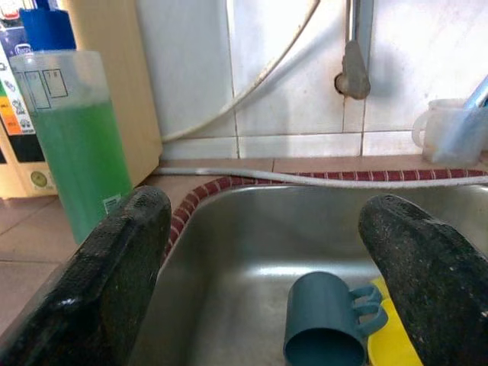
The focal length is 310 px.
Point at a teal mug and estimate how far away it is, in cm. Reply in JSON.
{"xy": [328, 322], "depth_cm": 29.9}
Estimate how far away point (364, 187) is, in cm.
38.9
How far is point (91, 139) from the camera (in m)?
0.238
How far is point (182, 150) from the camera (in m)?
0.504
